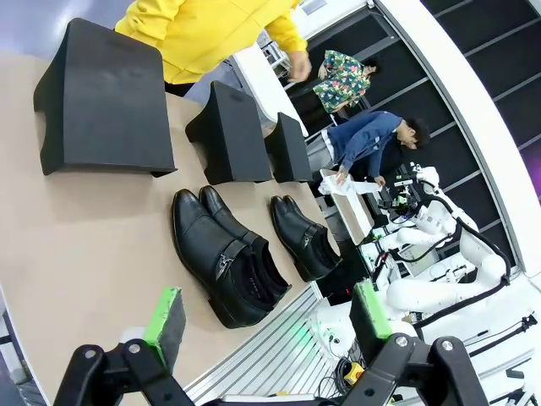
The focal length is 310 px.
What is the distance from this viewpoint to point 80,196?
0.39 meters

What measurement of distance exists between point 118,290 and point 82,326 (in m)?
0.08

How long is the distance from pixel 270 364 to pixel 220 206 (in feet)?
1.56

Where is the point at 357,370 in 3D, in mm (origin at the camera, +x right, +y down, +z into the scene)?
(336, 629, 1036)

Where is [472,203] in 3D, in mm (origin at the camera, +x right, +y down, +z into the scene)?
(3281, -71, 4210)

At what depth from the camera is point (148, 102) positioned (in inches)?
18.49

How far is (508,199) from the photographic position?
3688 mm

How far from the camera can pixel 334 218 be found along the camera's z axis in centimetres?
234.5

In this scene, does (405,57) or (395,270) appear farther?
(405,57)

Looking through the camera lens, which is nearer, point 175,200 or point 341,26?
point 175,200

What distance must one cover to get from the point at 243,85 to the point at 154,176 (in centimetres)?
100.5

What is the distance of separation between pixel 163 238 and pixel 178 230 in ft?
0.10

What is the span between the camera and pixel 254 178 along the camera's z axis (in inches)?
29.35

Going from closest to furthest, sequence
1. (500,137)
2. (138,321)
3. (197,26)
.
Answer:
(138,321) → (197,26) → (500,137)

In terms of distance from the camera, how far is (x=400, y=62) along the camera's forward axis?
4618 millimetres

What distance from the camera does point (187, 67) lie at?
79.9cm

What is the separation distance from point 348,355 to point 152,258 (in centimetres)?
98.0

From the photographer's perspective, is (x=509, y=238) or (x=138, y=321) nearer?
(x=138, y=321)

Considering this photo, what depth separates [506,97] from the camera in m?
3.55

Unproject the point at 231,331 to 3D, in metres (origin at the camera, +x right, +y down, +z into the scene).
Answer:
(-0.071, 0.226, 0.525)

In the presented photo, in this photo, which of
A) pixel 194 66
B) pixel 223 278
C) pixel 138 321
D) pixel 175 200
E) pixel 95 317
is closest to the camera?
pixel 95 317

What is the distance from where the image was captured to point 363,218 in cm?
262.5

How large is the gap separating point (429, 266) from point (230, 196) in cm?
327.0
